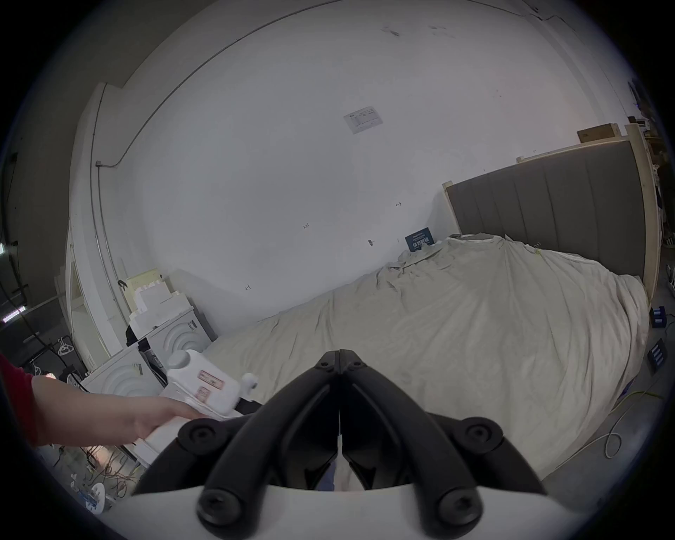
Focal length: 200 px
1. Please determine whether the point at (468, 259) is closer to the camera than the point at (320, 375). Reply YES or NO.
NO
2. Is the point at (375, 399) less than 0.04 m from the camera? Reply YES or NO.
NO
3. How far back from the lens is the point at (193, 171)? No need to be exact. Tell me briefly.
Close to 1.28 m.
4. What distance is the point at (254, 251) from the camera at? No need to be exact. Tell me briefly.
1.39 m.
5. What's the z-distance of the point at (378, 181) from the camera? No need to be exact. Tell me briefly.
Approximately 1.19 m.
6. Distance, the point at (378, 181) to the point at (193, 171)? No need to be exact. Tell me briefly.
Best guess: 1.52 m.
